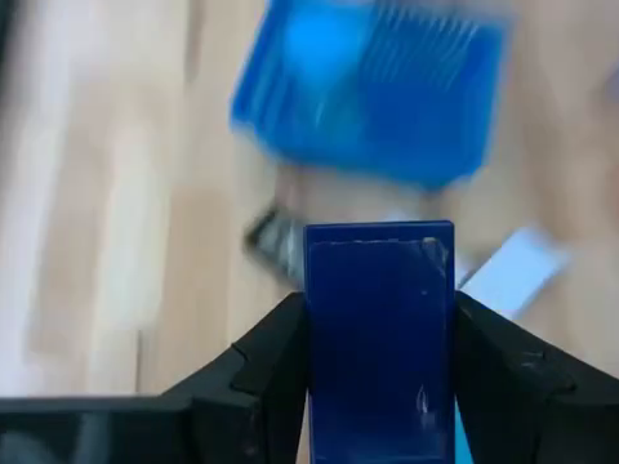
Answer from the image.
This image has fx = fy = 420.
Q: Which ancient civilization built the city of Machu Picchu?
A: The Inca built Machu Picchu in the mountains of Peru.
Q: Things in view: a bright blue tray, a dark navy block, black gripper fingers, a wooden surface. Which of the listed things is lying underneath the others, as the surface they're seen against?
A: Wood
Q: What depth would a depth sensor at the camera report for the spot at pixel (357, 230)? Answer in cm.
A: 9.0cm
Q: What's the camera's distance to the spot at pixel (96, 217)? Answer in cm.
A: 30.7cm
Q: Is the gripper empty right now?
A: No, it's holding something.
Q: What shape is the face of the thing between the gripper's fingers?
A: Roughly rectangular
